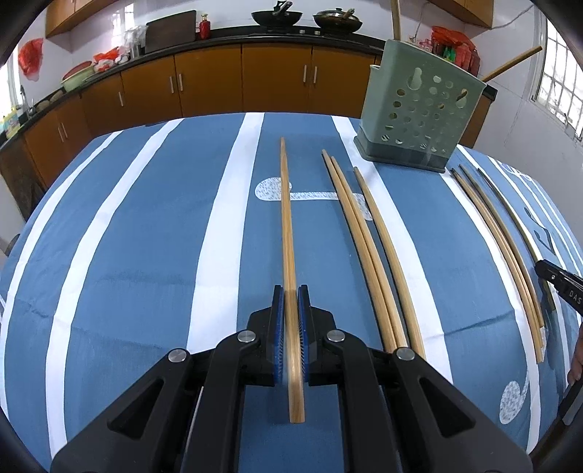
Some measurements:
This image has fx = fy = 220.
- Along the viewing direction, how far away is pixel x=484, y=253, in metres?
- 0.161 meters
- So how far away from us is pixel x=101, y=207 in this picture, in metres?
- 0.168 meters
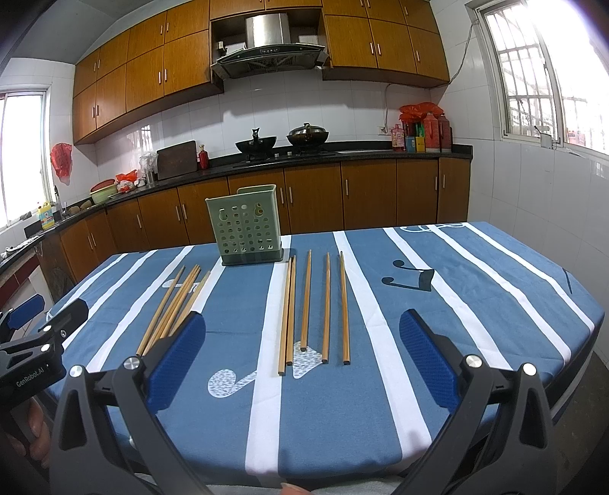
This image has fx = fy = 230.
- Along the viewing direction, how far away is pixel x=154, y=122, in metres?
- 1.675 meters
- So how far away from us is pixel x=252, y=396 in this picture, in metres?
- 0.197 meters
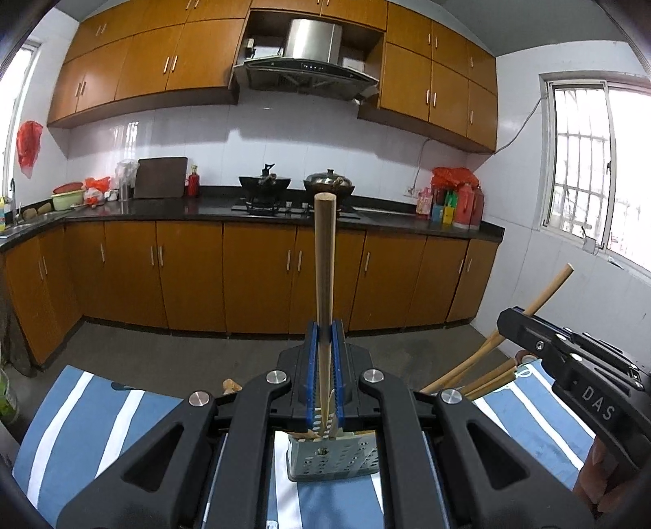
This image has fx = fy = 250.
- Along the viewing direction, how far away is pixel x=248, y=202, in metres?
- 1.452 meters
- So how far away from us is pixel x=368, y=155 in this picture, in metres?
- 1.762 meters
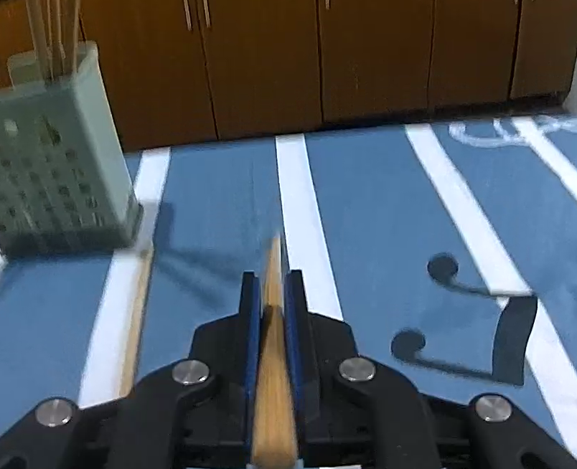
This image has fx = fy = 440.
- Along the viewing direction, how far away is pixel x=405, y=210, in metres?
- 0.341 meters
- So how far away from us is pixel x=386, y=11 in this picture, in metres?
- 1.297 meters
